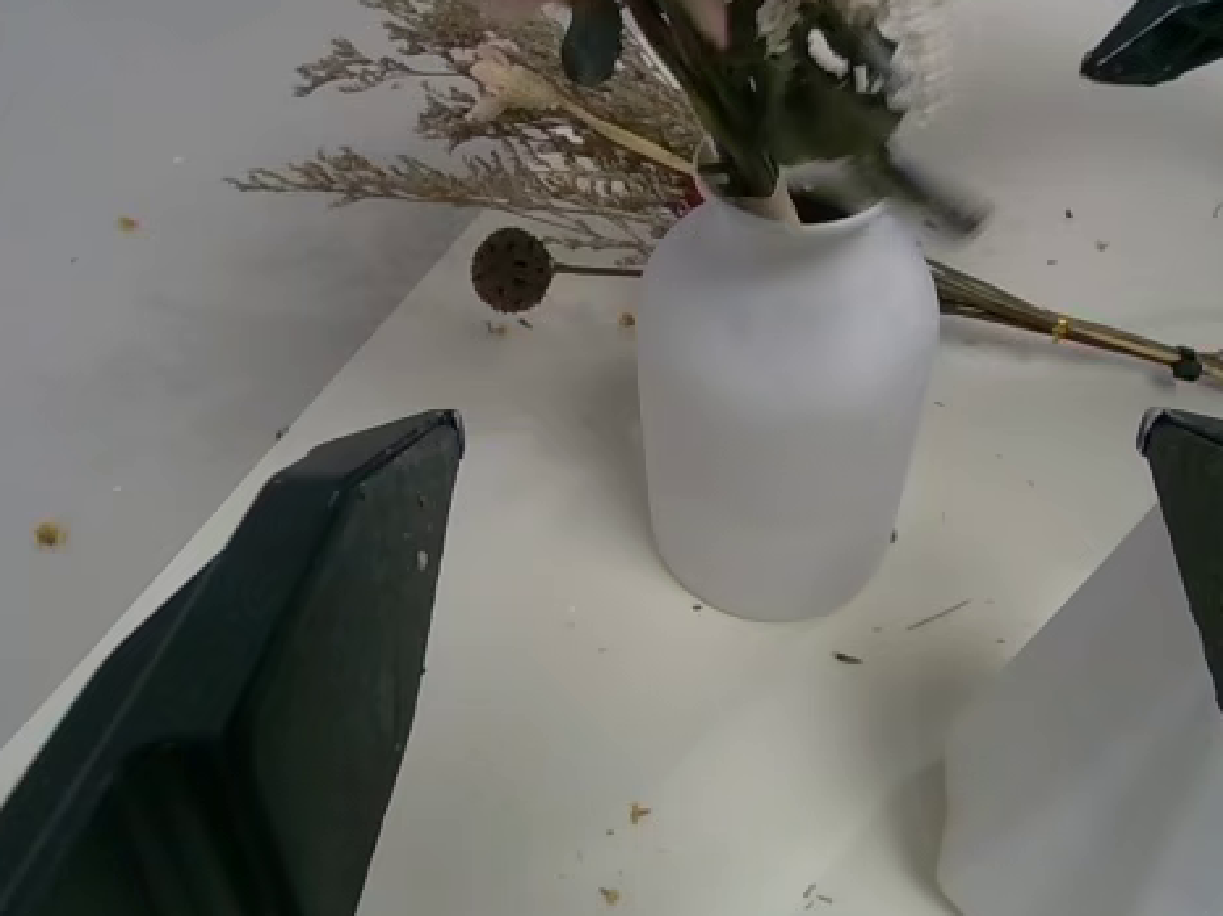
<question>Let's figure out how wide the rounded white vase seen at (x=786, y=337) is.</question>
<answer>2.6 in.</answer>
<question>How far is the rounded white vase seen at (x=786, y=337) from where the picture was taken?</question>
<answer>8.7 in.</answer>
